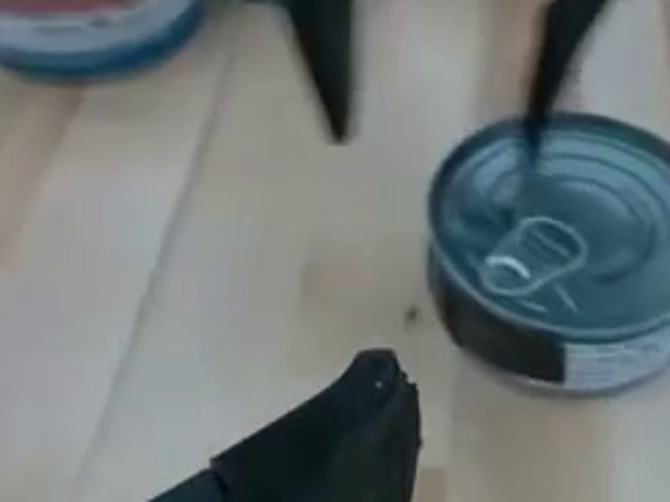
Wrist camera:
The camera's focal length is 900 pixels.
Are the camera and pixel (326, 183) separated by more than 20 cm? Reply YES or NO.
YES

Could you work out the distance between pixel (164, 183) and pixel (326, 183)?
5.1 cm

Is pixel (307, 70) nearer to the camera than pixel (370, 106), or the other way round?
Pixel (307, 70), by the look of it.

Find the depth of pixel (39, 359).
Depth: 26.9 cm.

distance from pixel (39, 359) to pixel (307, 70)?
roughly 10.7 cm

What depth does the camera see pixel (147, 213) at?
30.3 cm from the camera.

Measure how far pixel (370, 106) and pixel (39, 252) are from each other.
Around 11.8 cm.

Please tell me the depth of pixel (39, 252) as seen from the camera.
About 29.5 cm.

